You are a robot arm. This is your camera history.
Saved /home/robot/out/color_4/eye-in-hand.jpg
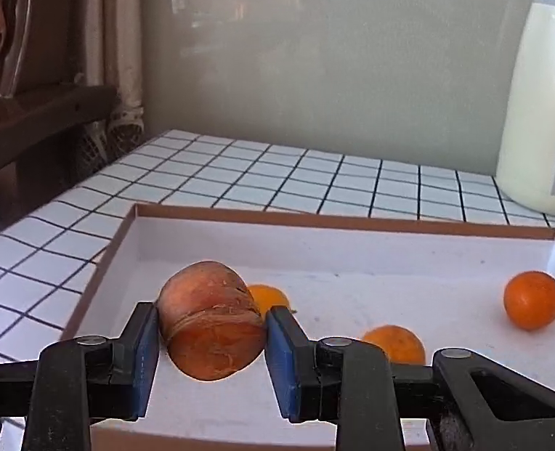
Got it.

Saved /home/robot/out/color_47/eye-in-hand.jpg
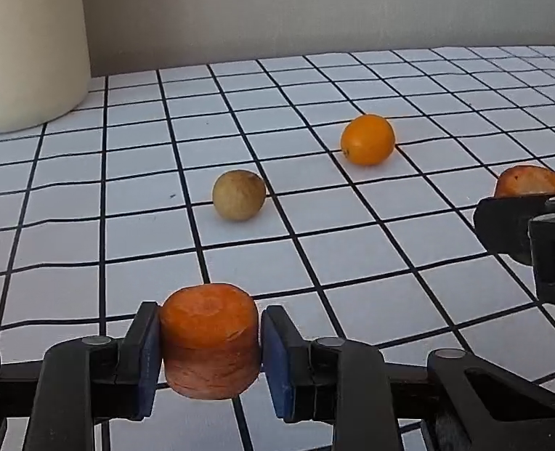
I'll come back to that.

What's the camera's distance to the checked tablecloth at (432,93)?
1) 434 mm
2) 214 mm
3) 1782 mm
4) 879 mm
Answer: 1)
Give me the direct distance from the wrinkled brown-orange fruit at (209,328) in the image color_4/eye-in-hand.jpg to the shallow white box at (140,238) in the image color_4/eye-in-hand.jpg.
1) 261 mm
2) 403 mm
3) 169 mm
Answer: 1)
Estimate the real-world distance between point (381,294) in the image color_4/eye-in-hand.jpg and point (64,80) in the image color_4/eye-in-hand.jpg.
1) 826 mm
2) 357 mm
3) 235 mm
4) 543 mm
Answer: 4)
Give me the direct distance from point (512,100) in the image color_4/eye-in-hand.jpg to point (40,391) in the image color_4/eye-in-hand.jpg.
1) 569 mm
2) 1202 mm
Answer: 1)
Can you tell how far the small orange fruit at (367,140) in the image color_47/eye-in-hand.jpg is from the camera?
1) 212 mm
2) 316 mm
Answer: 2)
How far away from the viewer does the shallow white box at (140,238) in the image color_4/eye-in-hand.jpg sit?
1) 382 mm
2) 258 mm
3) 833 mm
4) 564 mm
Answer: 1)
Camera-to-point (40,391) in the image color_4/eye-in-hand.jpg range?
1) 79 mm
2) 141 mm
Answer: 1)
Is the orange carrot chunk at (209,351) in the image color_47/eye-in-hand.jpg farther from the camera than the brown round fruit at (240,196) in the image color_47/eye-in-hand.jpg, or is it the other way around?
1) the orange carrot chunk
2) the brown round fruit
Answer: 2)
